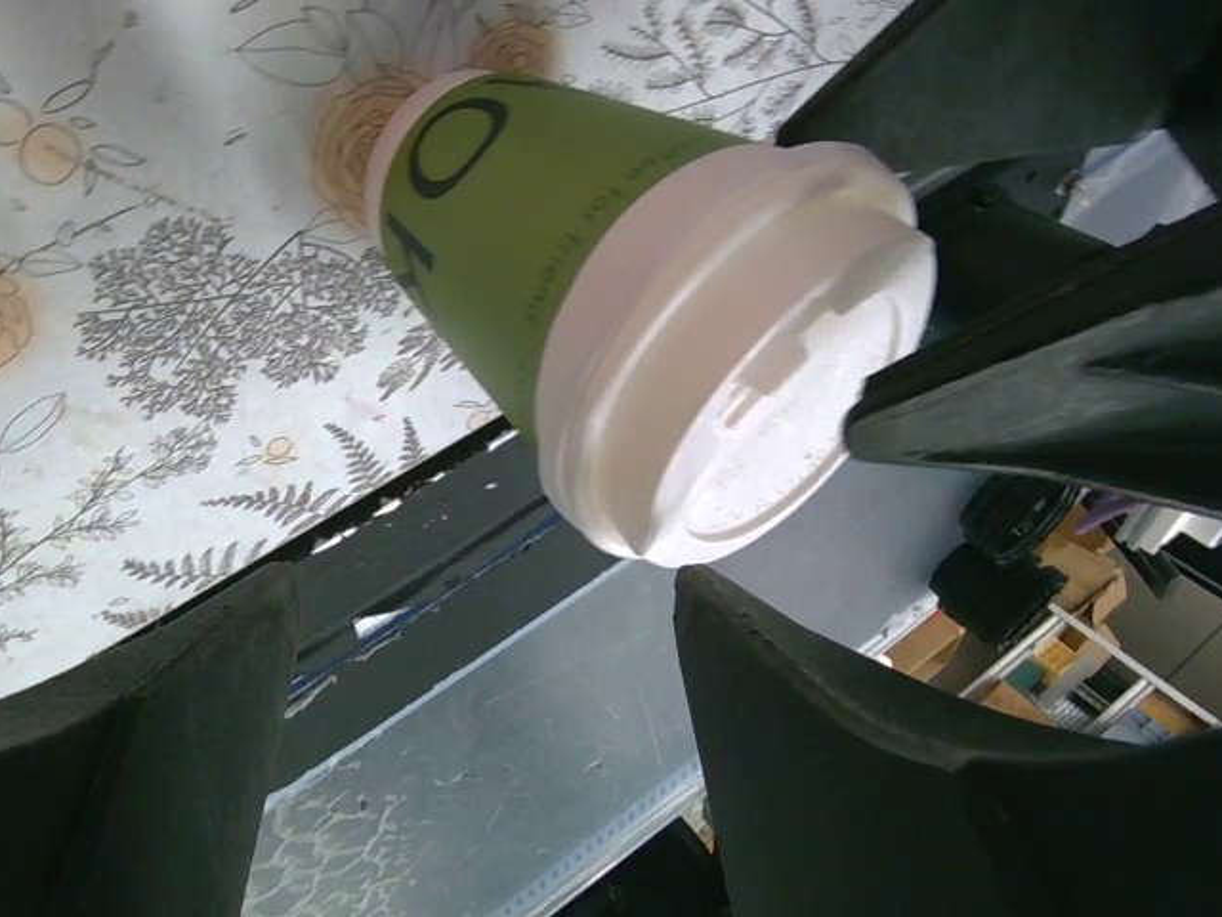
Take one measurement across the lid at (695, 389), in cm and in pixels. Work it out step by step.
True size ≈ 8.0 cm
Opposite edges: (597, 546), (849, 147)
Size in the image = √((849 - 597)² + (546 - 147)²) = 472 px
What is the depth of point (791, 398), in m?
0.142
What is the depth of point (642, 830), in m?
0.712
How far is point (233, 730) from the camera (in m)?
0.112
